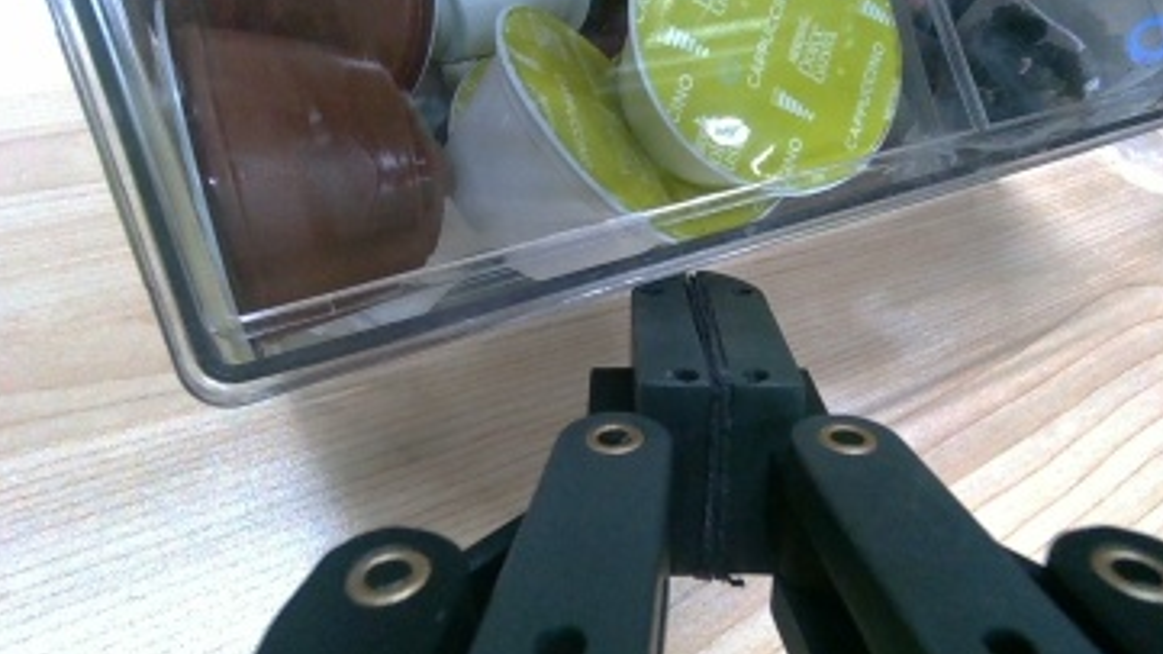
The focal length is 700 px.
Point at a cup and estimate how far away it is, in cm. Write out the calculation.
Position in the image: (323, 172)
Edges: (202, 175), (417, 118)
Span in the image = √((417 − 202)² + (175 − 118)²) = 222 px
True span ≈ 3.2 cm
Depth = focal length × true span / span in the image = 700 × 3.2 / 222 = 10.1 cm
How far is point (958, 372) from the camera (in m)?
0.21
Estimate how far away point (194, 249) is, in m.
0.08
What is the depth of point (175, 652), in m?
0.13
